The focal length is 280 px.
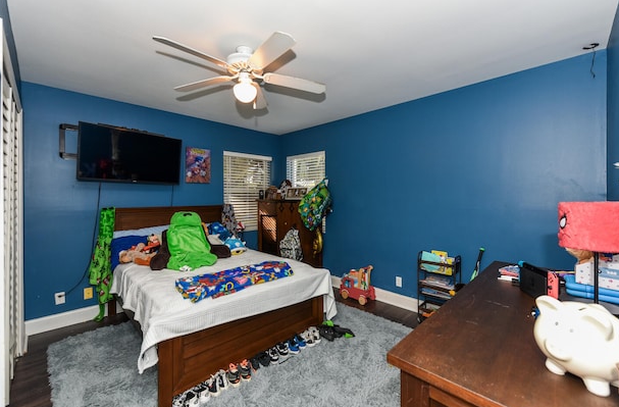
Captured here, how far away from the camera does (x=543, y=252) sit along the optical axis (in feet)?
8.05

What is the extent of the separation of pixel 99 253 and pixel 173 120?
1.84m

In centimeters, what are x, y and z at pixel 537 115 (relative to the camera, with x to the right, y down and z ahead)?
(202, -77, 246)

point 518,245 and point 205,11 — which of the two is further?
point 518,245

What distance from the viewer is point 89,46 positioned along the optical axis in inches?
84.3

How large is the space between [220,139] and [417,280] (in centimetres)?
330

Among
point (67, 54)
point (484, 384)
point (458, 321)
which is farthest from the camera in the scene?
point (67, 54)

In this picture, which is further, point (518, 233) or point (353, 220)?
point (353, 220)

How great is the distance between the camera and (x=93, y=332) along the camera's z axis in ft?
9.05

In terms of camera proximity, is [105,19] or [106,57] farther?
[106,57]

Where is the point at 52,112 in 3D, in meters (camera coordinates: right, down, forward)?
(-2.65, -0.94, 2.91)

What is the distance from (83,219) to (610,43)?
16.3 feet

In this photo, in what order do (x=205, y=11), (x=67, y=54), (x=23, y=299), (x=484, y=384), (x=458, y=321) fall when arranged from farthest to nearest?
1. (x=23, y=299)
2. (x=67, y=54)
3. (x=205, y=11)
4. (x=458, y=321)
5. (x=484, y=384)

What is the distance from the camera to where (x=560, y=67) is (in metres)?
2.34

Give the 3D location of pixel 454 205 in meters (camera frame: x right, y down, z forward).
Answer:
(1.55, 0.02, 2.99)

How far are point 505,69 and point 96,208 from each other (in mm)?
4405

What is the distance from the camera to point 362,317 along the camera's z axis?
3071mm

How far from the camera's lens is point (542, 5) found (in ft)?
5.54

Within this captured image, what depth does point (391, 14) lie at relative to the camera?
1.77m

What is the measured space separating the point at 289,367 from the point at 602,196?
9.26ft

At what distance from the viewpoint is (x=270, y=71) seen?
254cm

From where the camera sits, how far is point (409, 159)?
334 centimetres

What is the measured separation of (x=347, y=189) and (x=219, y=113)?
202 centimetres
